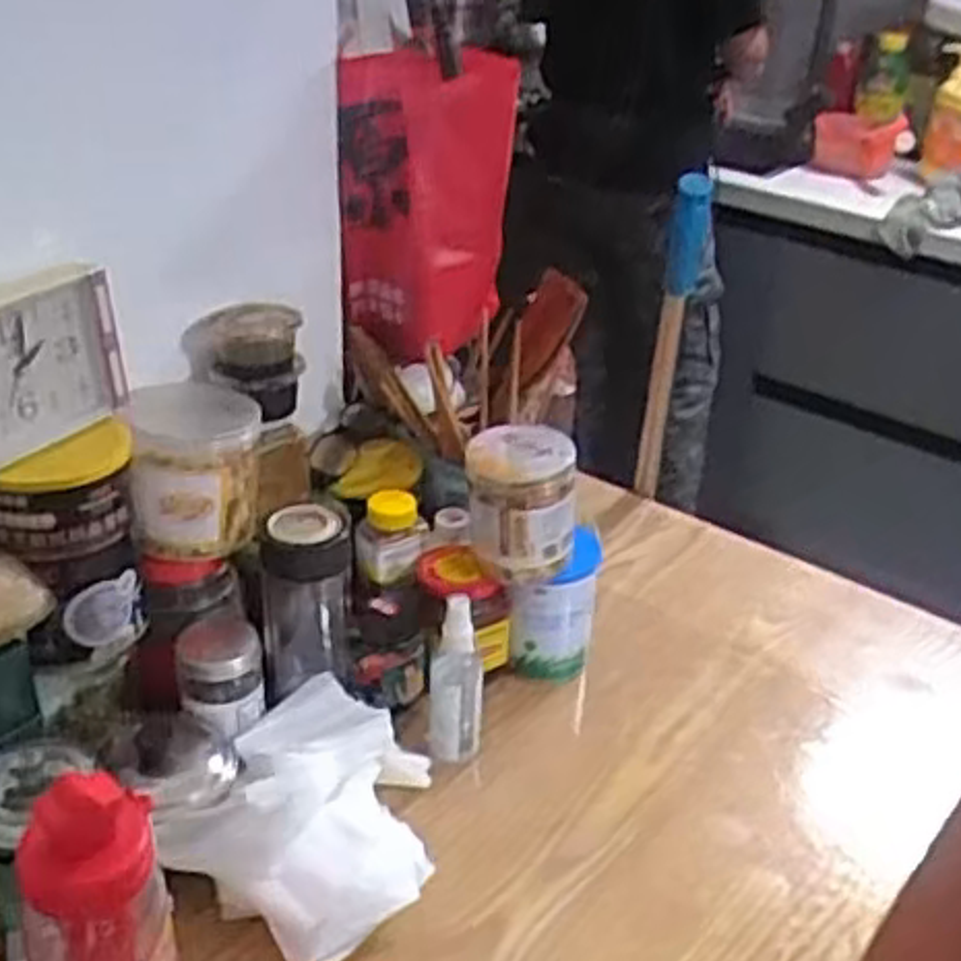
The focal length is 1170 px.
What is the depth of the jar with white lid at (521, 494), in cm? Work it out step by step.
Opposite edges: (519, 424), (519, 583)
Actual span ≈ 12.7 cm
Span in pixels = 583 − 424 = 159 px
Distance from the camera = focal length × actual span ÷ span in pixels = 1170 × 12.7 ÷ 159 = 93.5 cm
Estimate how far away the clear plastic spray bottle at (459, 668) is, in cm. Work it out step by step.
Opposite edges: (459, 593), (454, 763)
Actual span ≈ 12.9 cm
Span in pixels = √((459 − 454)² + (763 − 593)²) = 170 px
Distance from the camera = focal length × actual span ÷ span in pixels = 1170 × 12.9 ÷ 170 = 88.8 cm
